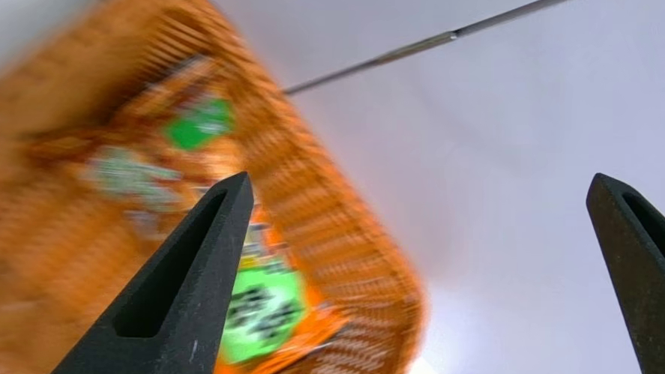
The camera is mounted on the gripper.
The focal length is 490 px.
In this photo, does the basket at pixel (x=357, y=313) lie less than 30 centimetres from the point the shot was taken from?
nope
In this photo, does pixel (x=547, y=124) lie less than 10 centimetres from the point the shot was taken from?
nope
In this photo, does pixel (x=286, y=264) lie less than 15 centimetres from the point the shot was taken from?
nope
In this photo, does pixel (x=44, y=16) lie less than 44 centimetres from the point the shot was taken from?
yep
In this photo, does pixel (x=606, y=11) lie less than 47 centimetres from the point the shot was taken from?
yep
